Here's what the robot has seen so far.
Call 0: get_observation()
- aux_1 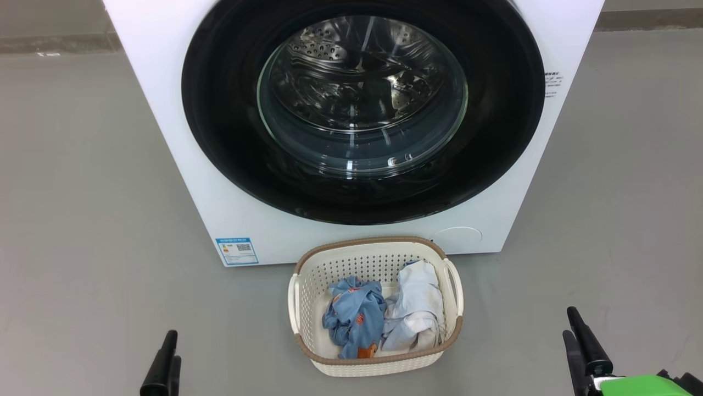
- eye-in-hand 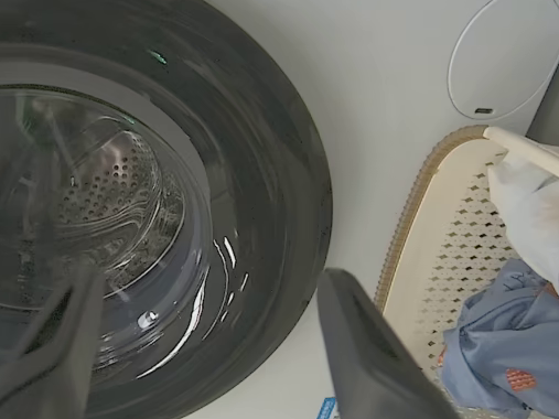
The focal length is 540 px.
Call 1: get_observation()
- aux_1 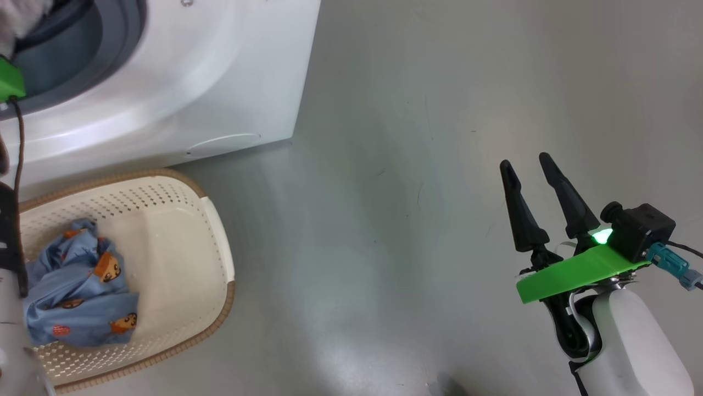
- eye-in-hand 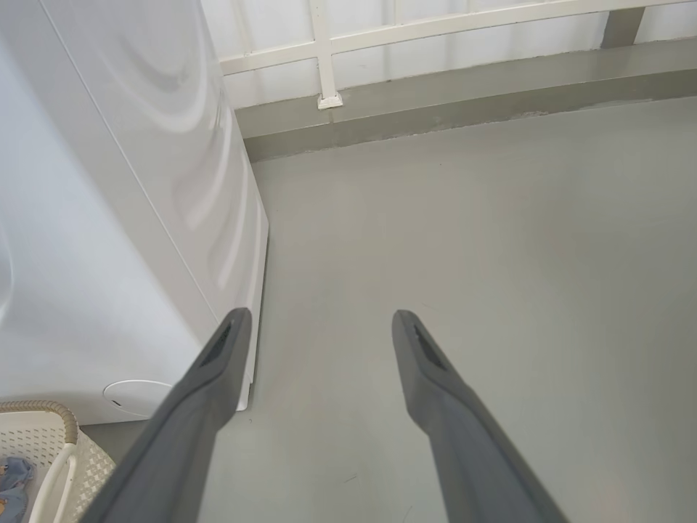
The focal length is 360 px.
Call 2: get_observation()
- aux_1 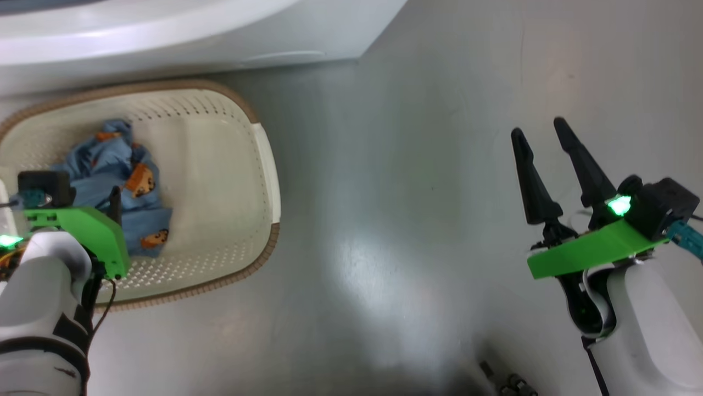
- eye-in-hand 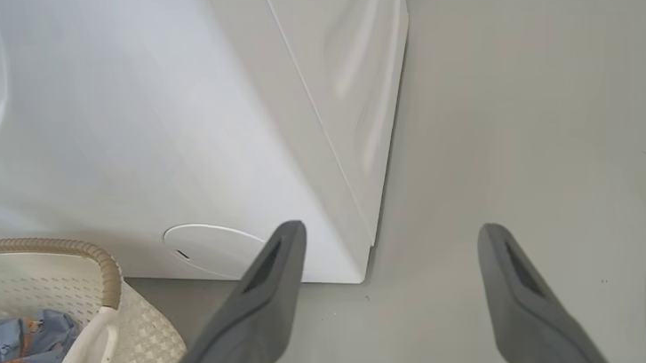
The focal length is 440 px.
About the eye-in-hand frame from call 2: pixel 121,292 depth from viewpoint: 331 mm
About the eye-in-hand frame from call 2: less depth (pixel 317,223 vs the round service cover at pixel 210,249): pixel 317,223
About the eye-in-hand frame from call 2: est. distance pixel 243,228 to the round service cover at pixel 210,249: 61 mm
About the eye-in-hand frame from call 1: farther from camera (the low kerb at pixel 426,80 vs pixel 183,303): the low kerb at pixel 426,80
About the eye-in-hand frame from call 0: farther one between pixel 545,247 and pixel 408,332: pixel 408,332
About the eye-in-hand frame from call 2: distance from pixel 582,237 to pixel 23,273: 501 mm
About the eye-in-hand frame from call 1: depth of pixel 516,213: 691 mm
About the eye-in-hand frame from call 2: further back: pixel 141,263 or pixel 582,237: pixel 141,263
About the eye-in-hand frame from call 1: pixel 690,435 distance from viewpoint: 394 mm
